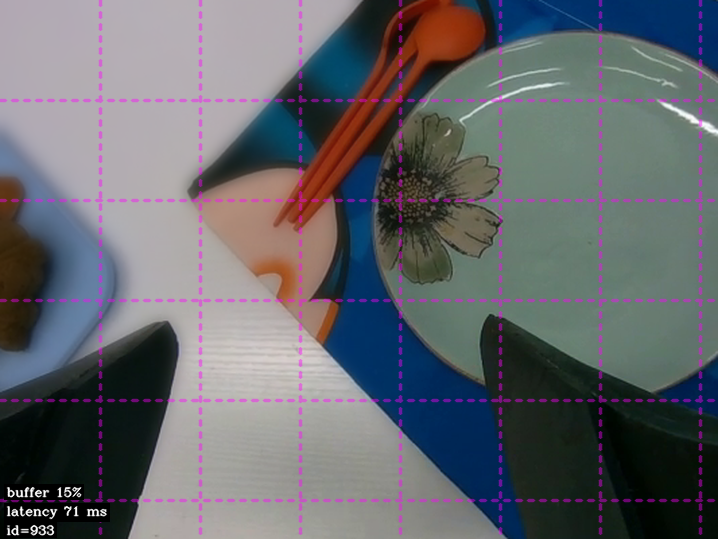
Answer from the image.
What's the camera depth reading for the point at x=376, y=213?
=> 30cm.
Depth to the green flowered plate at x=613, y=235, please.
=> 27cm.
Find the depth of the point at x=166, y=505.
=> 33cm.
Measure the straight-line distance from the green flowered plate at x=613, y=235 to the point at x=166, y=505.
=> 30cm.
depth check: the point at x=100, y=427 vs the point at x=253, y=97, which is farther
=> The point at x=253, y=97.
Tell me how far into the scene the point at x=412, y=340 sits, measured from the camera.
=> 30cm.
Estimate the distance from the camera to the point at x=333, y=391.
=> 31cm.
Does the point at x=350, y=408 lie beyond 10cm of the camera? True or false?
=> True.
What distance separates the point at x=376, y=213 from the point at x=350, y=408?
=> 11cm.
